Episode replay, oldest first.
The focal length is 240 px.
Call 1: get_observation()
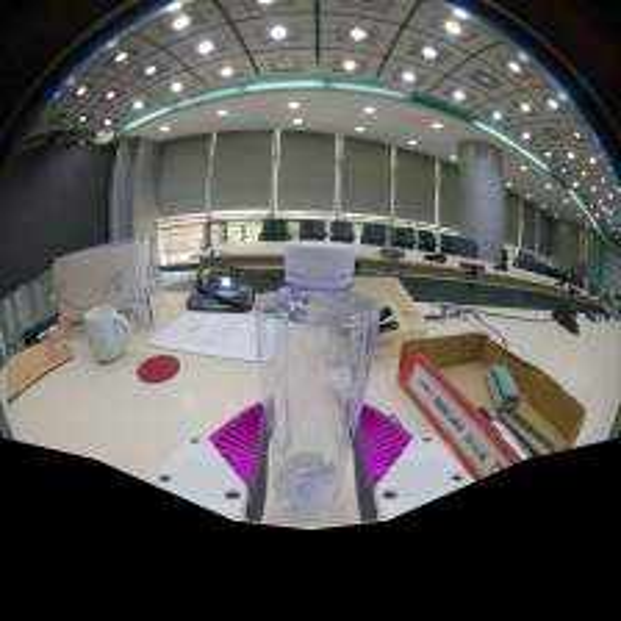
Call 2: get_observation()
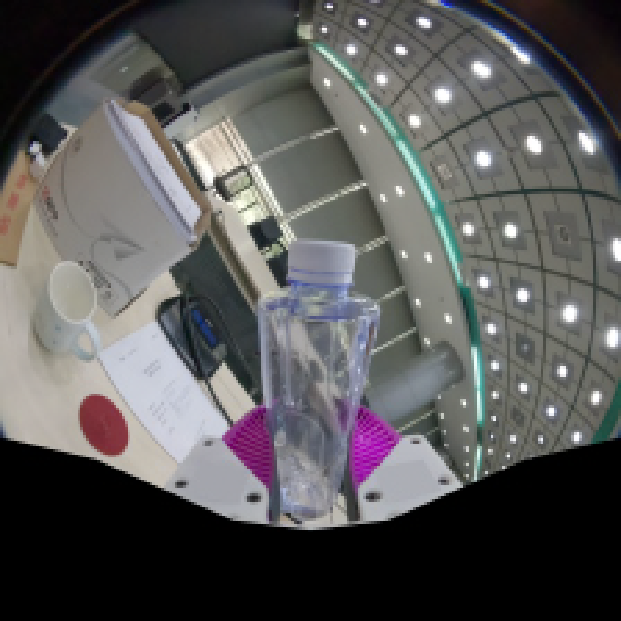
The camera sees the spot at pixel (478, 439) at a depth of 4.17 m.
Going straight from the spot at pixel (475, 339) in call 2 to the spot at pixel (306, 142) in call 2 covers 4.80 m.
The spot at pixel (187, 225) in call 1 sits 4.45 m from the camera.
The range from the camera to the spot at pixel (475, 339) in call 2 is 3.28 m.
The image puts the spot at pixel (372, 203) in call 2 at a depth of 4.81 m.
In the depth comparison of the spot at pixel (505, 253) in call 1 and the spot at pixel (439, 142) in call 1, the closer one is the spot at pixel (439, 142) in call 1.
